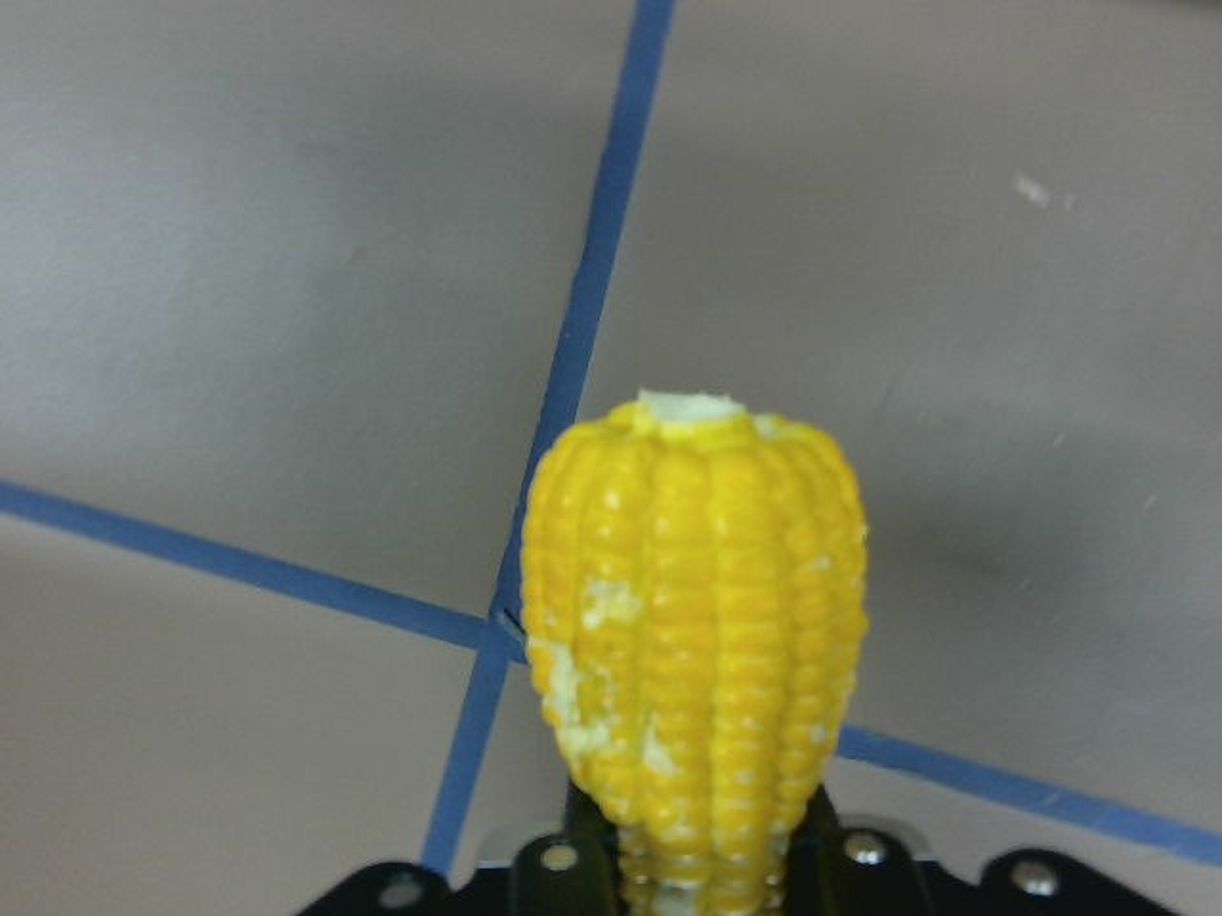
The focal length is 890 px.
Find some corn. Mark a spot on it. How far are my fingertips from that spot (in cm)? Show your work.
Where the fingertips would meet: at (684, 779), depth ~ 16.0 cm
Corn: at (694, 533), depth ~ 11.4 cm
Ahead = object depth - fingertip depth = 11.4 - 16.0 = -4.6 cm
Right of the fingertips ~ -0.2 cm
Down from the fingertips ~ -4.8 cm
Distance = sqrt(ahead**2 + right**2 + down**2) = sqrt((-4.6)**2 + (-0.2)**2 + (-4.8)**2) = 6.7 cm
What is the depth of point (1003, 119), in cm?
23.0
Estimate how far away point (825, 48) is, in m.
0.23
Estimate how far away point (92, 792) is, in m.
0.28
